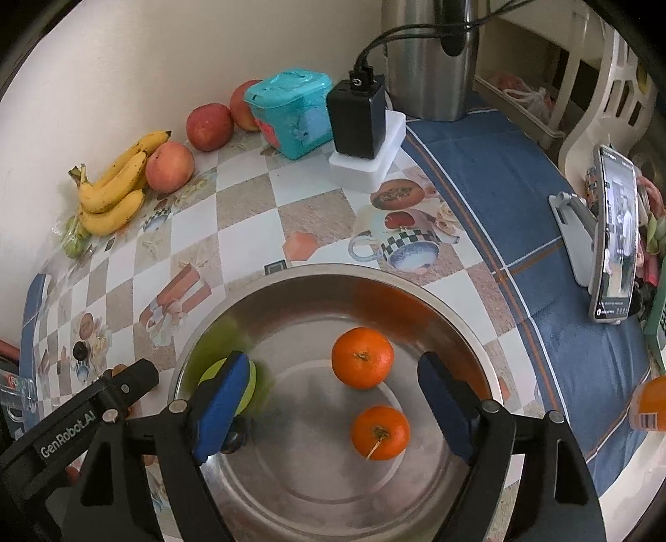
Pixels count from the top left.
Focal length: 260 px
[request] Leaving out the nearer of the orange at <361, 356> and the brown round fruit at <209, 126> to the camera, is the brown round fruit at <209, 126> the one left?
[reply] Yes.
[request] With x increasing toward the image's left edge, which of the brown round fruit at <209, 126> or the orange at <361, 356> has the smaller x?
[reply] The orange.
[request] Rebuilding this photo as paper cutout layers, should the orange at <361, 356> be placed in front of the brown round fruit at <209, 126>?
[reply] Yes.
[request] Discarding the one that sits lower in the picture, which of the orange at <361, 356> or the brown round fruit at <209, 126> is kept?
[reply] The brown round fruit.
[request] If the camera rolled a full turn around its lens axis, which side of the image would the brown round fruit at <209, 126> be on, right or left?
[reply] Left.
